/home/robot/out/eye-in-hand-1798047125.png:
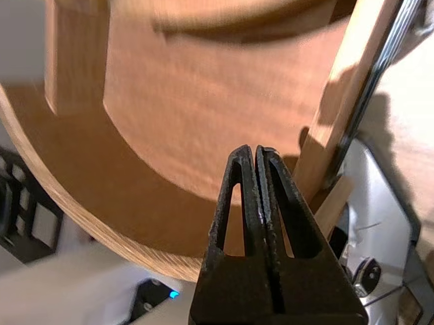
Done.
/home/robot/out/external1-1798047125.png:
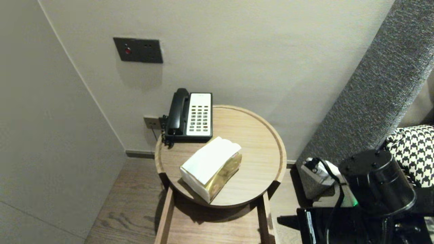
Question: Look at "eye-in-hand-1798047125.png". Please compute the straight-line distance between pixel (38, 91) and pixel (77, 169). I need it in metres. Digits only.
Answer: 0.095

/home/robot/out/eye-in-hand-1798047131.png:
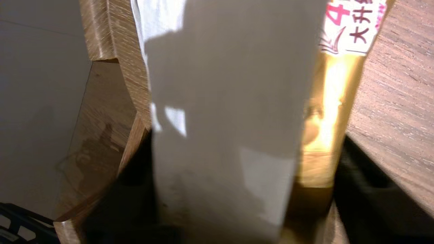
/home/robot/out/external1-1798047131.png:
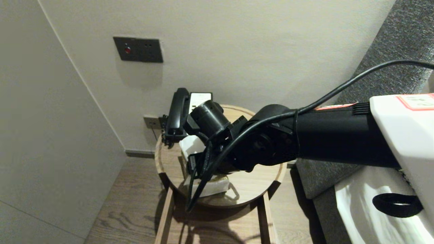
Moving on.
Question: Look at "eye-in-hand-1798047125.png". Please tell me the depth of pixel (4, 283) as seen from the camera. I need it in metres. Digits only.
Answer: 0.239

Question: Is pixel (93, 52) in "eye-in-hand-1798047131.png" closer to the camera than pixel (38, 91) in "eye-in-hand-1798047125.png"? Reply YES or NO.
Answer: YES

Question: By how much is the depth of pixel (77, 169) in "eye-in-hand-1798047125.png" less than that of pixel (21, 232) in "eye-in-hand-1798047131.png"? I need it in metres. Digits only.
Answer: 0.054

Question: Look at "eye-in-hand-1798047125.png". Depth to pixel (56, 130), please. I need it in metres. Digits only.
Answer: 0.320

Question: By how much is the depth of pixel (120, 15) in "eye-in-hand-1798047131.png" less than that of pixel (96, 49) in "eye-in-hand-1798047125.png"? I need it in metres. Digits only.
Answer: 0.174

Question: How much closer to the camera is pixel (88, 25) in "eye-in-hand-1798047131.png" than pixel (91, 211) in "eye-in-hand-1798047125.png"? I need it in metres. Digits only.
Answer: 0.102

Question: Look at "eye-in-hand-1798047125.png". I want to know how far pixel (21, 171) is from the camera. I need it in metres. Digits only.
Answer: 0.483

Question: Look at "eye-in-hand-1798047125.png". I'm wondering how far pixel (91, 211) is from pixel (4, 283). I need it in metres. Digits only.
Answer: 0.081

